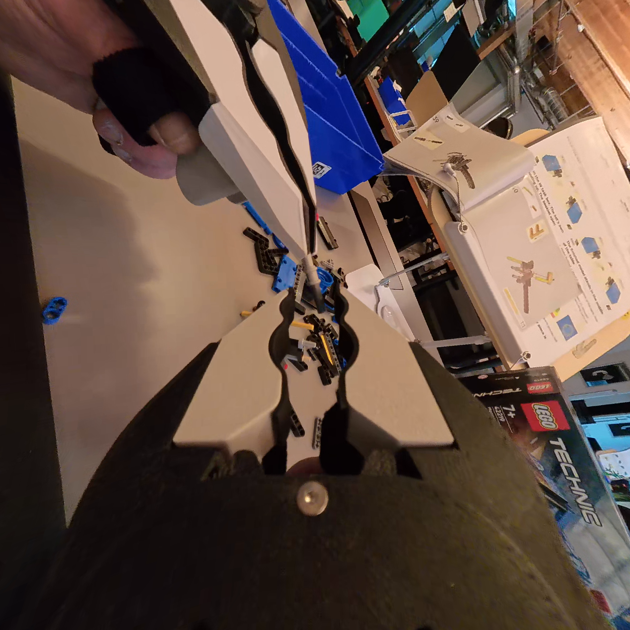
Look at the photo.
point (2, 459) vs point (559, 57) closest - point (2, 459)
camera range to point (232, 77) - 3.9 in
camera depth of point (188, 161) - 4.9 in
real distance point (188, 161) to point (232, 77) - 1.6 in
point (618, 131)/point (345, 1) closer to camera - point (345, 1)
